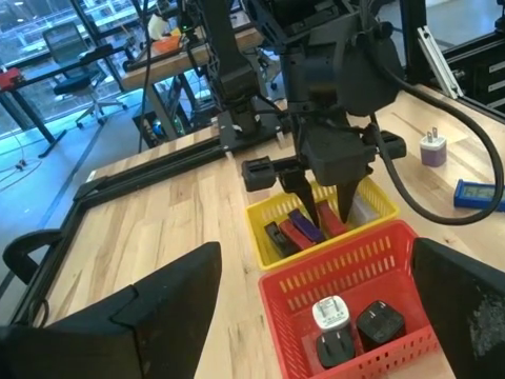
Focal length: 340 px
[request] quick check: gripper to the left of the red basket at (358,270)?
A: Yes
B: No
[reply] A: Yes
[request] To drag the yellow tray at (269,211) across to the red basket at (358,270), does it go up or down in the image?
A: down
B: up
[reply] A: down
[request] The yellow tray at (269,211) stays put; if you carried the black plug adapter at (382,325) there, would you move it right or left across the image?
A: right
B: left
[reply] B: left
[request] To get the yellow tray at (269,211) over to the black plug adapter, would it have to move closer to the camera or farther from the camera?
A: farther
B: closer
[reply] B: closer
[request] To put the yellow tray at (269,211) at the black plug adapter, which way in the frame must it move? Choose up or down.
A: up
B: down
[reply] B: down
